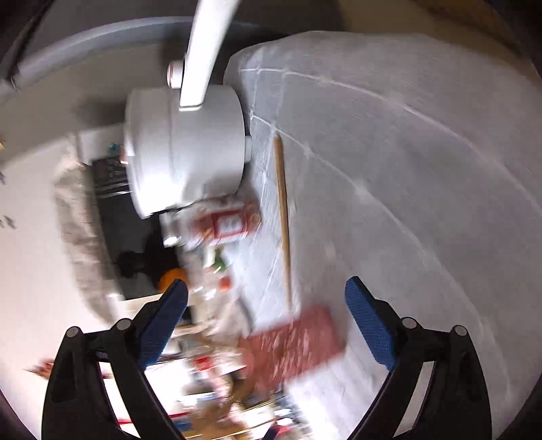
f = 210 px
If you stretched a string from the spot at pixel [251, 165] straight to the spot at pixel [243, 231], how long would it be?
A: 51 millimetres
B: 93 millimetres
B

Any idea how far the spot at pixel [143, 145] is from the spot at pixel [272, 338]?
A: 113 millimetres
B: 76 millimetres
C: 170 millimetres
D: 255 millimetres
D

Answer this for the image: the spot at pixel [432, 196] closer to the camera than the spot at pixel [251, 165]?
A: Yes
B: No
A

